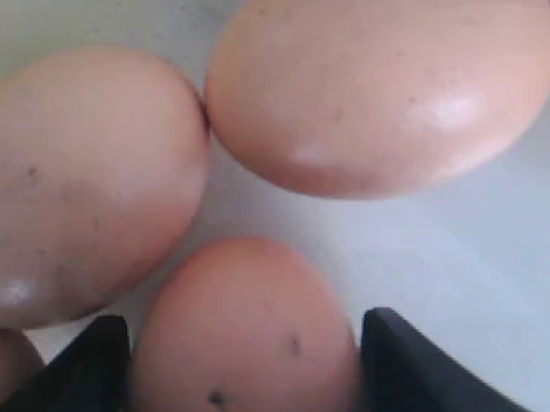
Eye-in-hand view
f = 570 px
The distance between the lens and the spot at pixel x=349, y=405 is 96 millimeters.
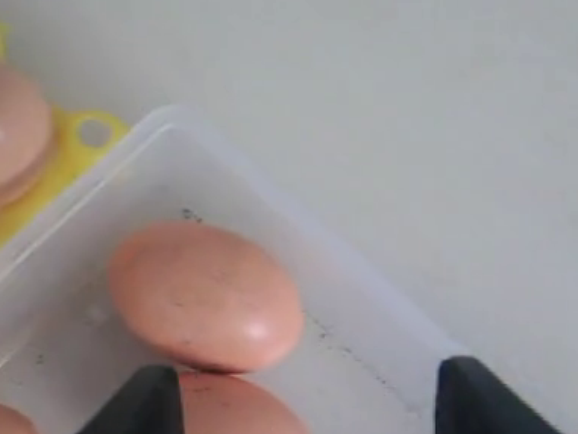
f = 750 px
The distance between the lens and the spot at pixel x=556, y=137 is 294 millimeters.
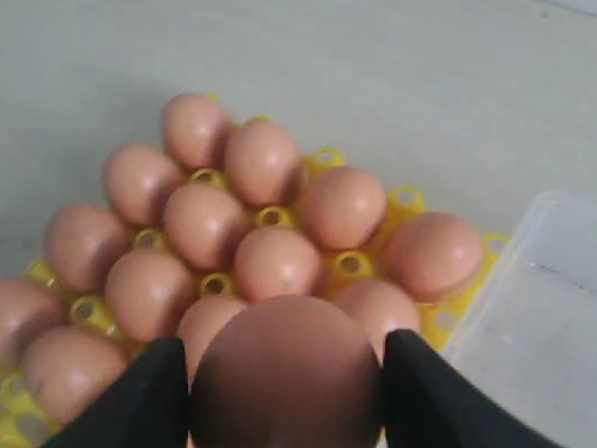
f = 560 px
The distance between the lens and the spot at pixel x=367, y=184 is 264 millimeters.
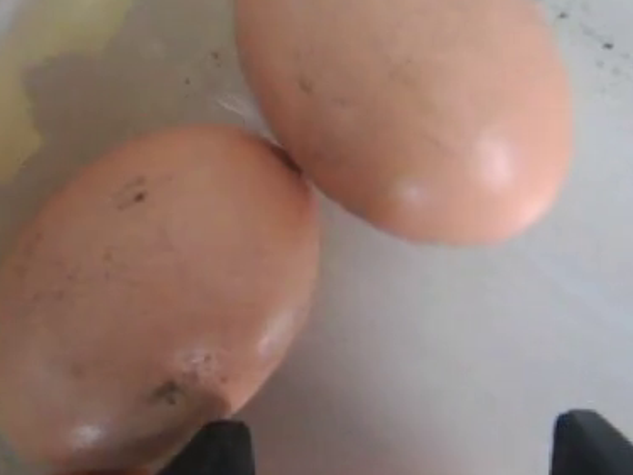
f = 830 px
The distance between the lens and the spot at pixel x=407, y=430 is 154 millimeters.
